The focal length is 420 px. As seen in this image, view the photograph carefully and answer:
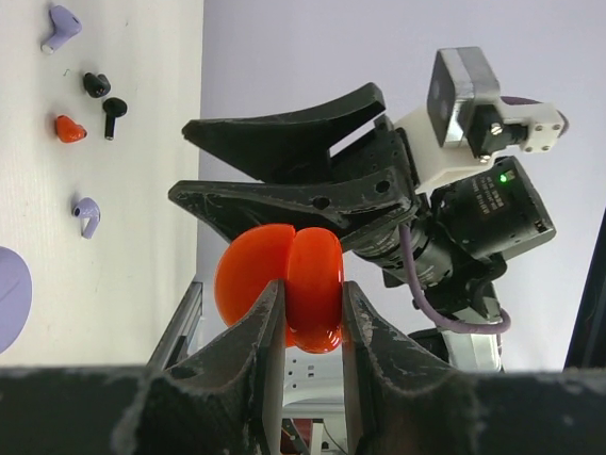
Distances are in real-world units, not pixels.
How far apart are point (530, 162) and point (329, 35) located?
0.51m

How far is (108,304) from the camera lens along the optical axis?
360mm

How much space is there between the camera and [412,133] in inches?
9.85

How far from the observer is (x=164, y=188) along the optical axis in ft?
1.76

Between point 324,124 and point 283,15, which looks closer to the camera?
point 324,124

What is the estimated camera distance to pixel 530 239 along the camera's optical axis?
0.28m

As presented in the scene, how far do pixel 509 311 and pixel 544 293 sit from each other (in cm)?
9.6

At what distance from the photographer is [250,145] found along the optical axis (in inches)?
10.41

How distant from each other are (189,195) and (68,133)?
96 mm

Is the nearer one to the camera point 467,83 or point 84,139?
point 467,83

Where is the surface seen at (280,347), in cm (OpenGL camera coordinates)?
(-0.5, -2.5, -8.5)

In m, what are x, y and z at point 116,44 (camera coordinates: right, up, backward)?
(-0.151, 0.149, -0.342)

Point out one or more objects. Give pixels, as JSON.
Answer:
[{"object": "red case", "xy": [291, 287]}]

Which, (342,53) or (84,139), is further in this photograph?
(342,53)

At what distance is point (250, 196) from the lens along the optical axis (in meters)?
0.22

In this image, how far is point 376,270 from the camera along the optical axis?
854mm

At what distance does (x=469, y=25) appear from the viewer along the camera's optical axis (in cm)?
81.0

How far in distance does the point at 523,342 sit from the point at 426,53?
726 mm
